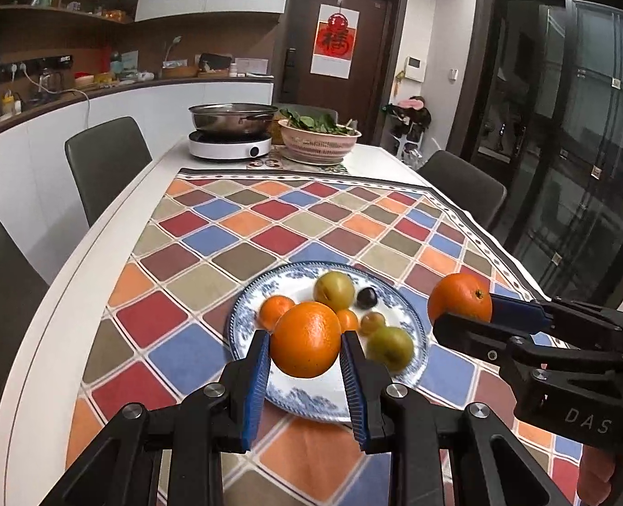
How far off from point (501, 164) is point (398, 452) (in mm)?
2512

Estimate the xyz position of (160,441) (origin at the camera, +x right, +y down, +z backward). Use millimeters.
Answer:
(-44, 54, -59)

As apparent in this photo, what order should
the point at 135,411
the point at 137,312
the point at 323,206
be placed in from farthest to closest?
the point at 323,206, the point at 137,312, the point at 135,411

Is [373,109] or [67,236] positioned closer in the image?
[67,236]

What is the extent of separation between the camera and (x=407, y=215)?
1.965ft

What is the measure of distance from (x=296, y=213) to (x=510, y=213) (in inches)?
60.45

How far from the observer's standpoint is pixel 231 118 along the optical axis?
25.61 inches

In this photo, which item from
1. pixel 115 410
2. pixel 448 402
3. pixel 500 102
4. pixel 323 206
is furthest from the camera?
pixel 500 102

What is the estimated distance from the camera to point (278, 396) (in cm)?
21.5

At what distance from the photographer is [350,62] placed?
6.468 ft

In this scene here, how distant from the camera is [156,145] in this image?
1.648 m

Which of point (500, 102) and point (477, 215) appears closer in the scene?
point (477, 215)

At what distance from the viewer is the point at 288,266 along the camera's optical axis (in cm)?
36.2

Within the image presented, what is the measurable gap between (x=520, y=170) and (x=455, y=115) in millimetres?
640

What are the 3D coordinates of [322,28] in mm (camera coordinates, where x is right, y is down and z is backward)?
(102, -1860, -1762)

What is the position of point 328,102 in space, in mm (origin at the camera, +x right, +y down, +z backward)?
(154, -1302, -2172)

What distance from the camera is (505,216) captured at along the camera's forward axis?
56.40 inches

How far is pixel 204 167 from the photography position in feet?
2.224

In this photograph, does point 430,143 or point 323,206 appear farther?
point 430,143

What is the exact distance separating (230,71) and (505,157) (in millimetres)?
2334

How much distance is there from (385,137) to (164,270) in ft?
7.515

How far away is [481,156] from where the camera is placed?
1.796m

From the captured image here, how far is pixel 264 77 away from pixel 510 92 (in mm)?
2208
